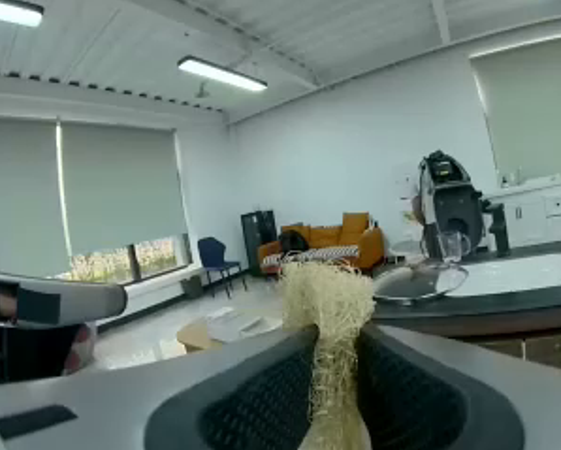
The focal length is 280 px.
Q1. Depth estimate for the surface at column 447, row 98, please. I need it in feet.
A1. 9.5

Q2. Which is closer to where the photo was taken from, the surface at column 275, row 23 or the surface at column 315, row 257?
A2. surface at column 275, row 23

Q3. Tell me the distance between the camera and the surface at column 518, row 34. I need it in feet.
A3. 7.3

Q4. Estimate the distance from the camera to the surface at column 507, row 74. I need it in feet.
A4. 8.0

Q5. Give me the depth of the surface at column 473, row 96. I need it in feet.
A5. 8.9

